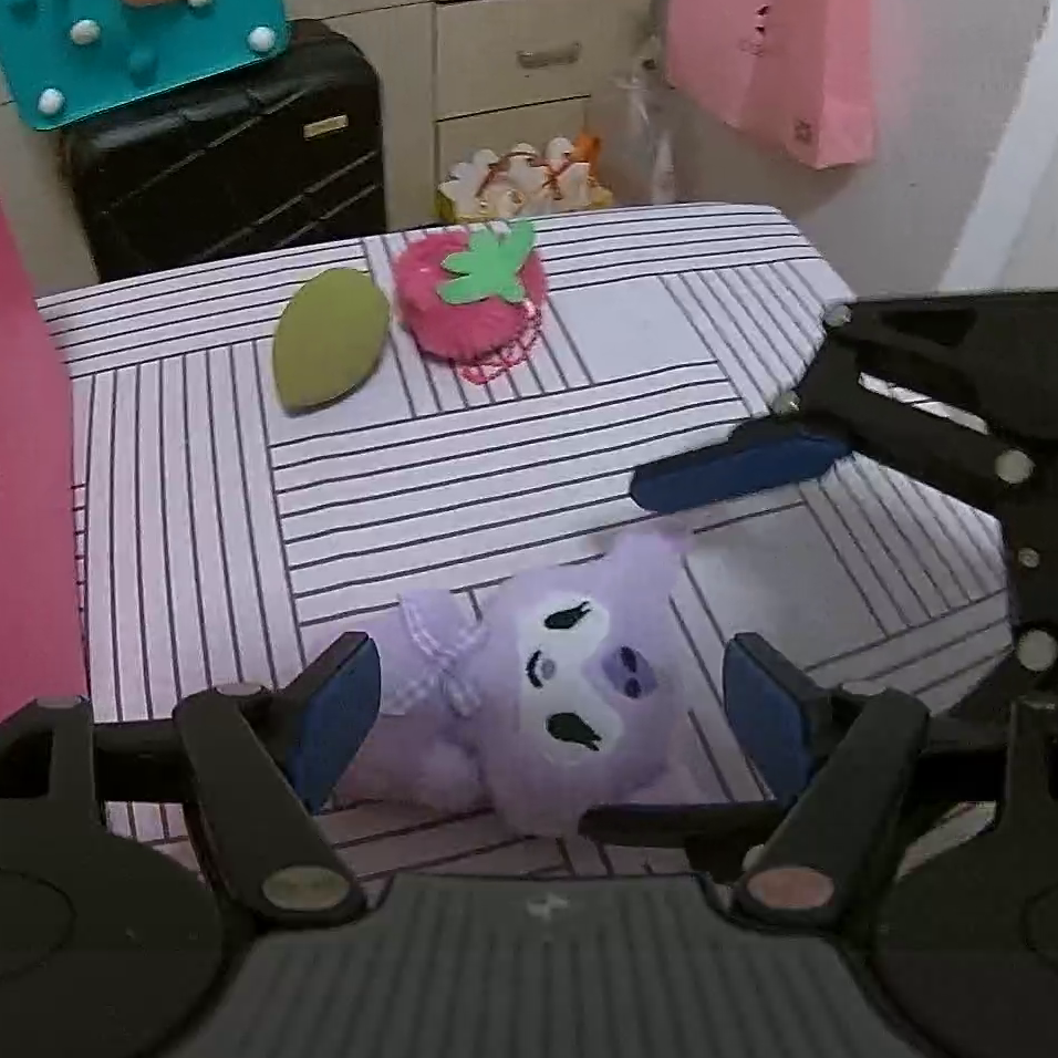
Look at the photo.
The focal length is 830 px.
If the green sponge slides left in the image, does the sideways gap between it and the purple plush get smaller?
no
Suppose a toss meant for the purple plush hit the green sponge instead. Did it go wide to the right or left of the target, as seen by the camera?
left
